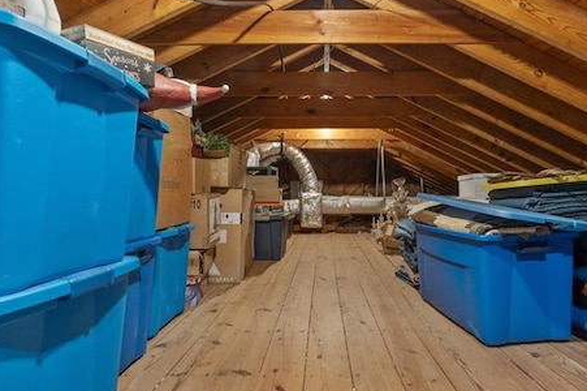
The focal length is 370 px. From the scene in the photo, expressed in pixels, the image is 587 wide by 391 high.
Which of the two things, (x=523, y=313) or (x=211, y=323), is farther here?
(x=211, y=323)

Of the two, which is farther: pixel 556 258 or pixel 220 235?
pixel 220 235

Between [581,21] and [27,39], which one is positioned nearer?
[27,39]

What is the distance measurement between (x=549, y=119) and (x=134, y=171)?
8.85ft

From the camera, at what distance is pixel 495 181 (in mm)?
1982

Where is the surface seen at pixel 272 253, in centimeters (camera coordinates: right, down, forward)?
(-19, 59, 382)

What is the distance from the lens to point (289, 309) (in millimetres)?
2210

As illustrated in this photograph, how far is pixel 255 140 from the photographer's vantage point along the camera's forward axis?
6013 millimetres

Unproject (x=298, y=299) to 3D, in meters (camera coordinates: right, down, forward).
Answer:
(0.05, 0.67, 2.42)

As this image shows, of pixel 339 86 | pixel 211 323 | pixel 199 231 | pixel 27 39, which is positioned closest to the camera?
pixel 27 39

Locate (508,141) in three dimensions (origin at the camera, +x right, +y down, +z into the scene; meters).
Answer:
(2.12, -0.53, 3.37)

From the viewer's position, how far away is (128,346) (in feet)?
4.97

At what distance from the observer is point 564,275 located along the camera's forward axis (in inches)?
60.7

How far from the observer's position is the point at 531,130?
2943mm

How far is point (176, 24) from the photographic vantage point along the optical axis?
7.74ft

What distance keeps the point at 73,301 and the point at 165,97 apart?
0.89 m

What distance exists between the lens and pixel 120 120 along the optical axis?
3.16ft

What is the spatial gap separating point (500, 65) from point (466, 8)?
418mm

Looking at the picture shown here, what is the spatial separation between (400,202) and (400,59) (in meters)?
2.31

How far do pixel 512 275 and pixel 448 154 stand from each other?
3.63 metres

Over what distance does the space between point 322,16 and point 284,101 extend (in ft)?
6.04

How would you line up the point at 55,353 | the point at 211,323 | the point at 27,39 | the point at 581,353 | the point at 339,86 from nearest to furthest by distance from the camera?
1. the point at 27,39
2. the point at 55,353
3. the point at 581,353
4. the point at 211,323
5. the point at 339,86

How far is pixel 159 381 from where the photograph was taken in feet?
4.67
